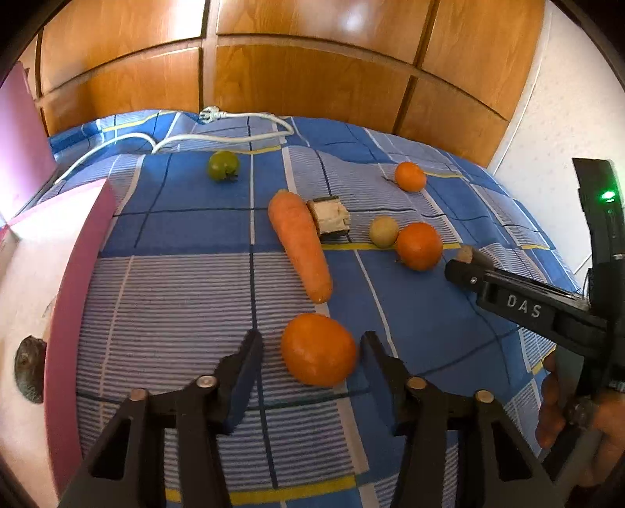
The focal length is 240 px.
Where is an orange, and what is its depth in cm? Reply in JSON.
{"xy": [318, 349], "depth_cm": 10.4}
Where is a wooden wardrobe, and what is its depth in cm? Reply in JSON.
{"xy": [313, 70], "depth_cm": 30.8}
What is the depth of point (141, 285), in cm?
13.0
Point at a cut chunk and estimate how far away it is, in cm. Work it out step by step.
Pixel: (329, 217)
Edges: (323, 197), (337, 234)
Size in the image = √((337 − 323)² + (234 − 197)²) = 40 px
Actual size ≈ 3.0 cm
Distance = focal length × actual size ÷ size in the image = 240 × 3.0 ÷ 40 = 18.0 cm
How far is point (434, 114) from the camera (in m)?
0.400
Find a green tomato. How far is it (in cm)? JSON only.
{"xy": [223, 165], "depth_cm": 20.2}
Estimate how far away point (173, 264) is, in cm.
14.6
